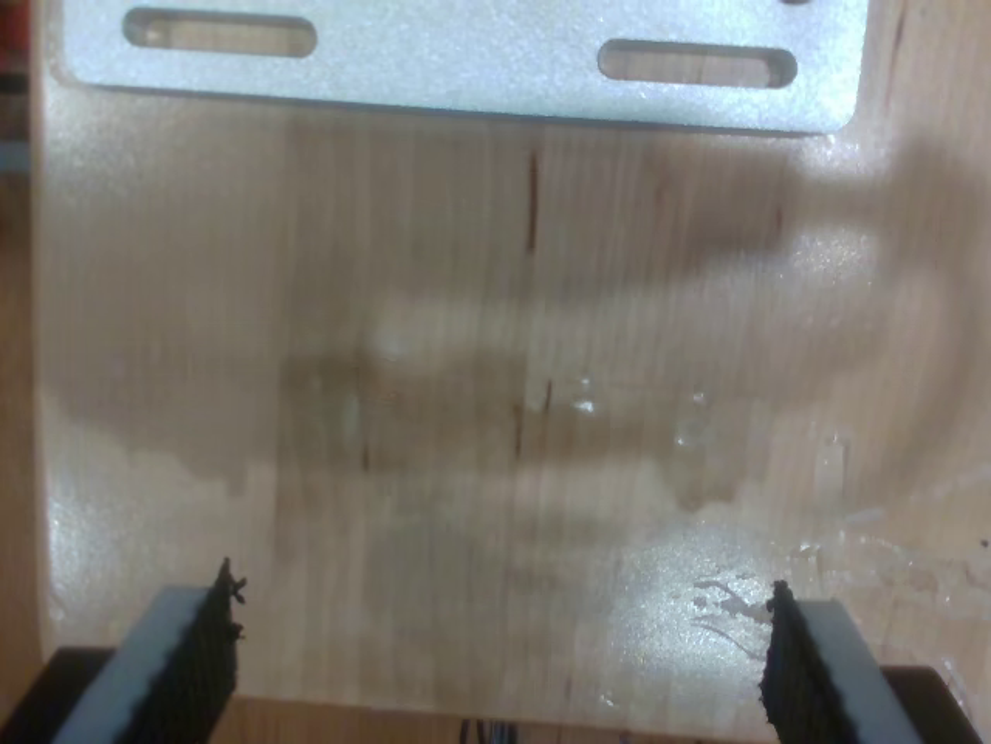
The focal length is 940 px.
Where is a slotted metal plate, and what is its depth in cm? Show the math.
Position in the image: (466, 64)
Opposite edges: (62, 67), (860, 67)
Apparent span = 860 − 62 = 798 px
Actual span ≈ 13.9 cm
Distance = focal length × actual span / apparent span = 940 × 13.9 / 798 = 16.4 cm
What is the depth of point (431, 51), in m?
0.165
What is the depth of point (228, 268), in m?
0.179
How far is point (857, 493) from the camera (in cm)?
18.4
